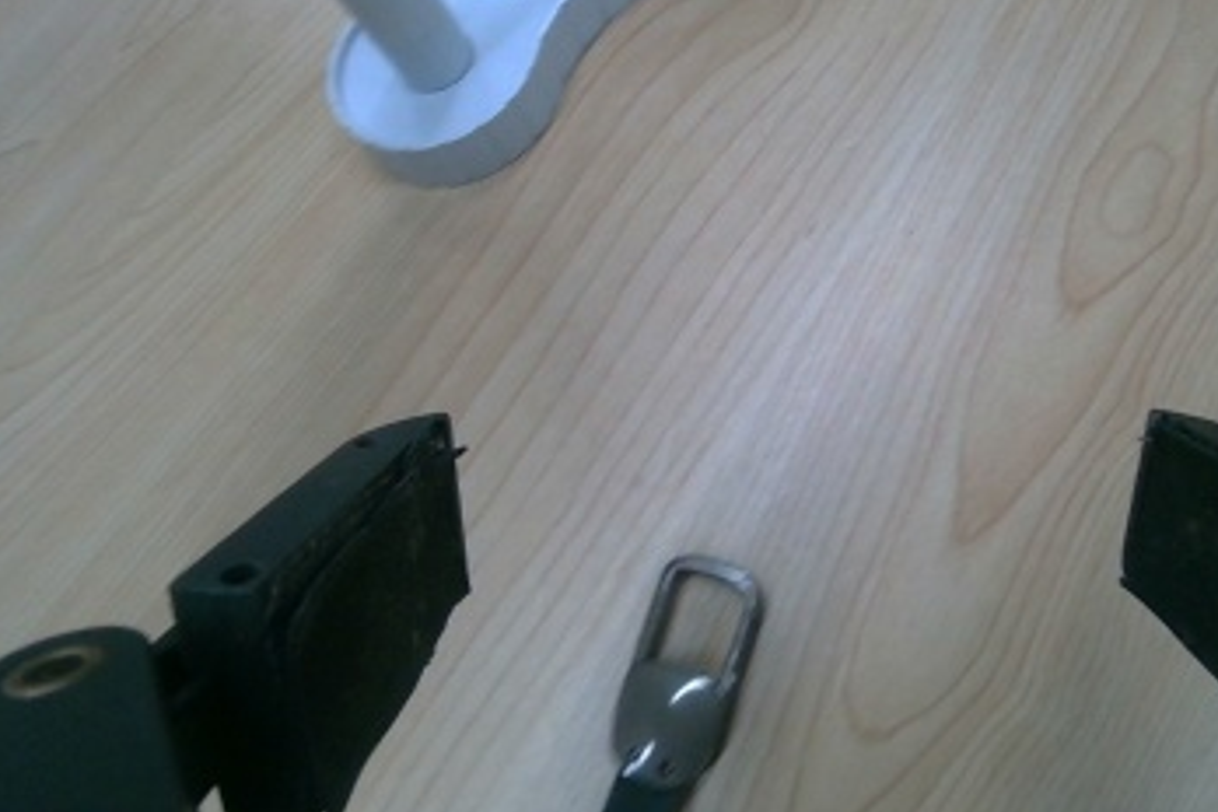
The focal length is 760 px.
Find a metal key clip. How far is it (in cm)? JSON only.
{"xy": [677, 701], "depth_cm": 14.6}
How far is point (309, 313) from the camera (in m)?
0.193
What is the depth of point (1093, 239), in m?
0.166
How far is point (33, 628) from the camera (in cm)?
18.0
